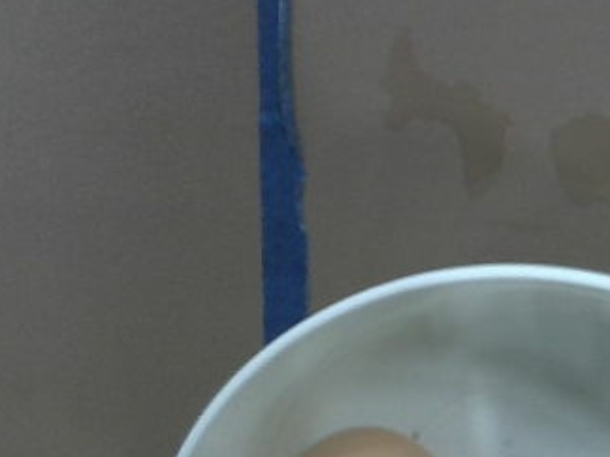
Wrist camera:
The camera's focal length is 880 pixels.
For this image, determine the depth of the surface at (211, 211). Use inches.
Approximately 7 in.
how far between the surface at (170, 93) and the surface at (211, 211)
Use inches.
Approximately 1 in.
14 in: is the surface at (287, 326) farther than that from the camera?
No.
